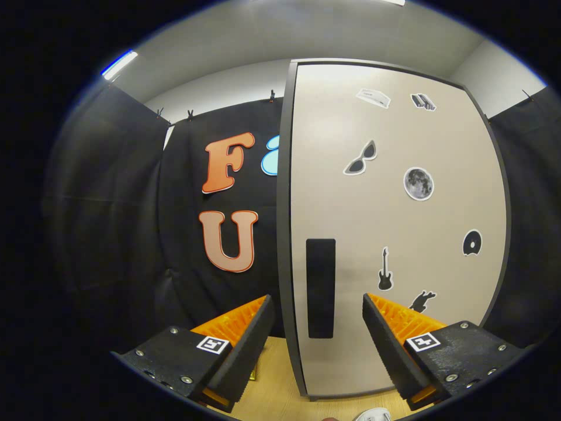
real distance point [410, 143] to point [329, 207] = 142 millimeters
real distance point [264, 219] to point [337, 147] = 566 millimeters
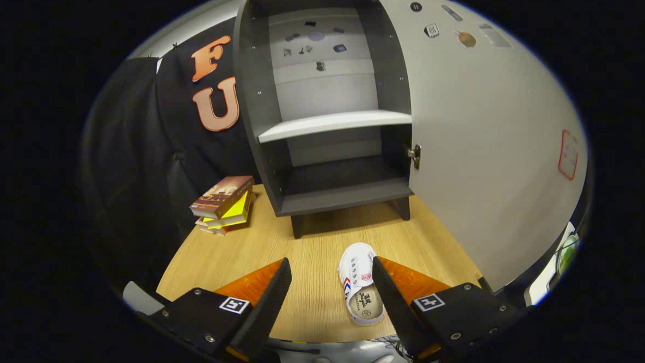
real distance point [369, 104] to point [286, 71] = 322 millimeters
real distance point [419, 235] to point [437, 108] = 364 millimeters
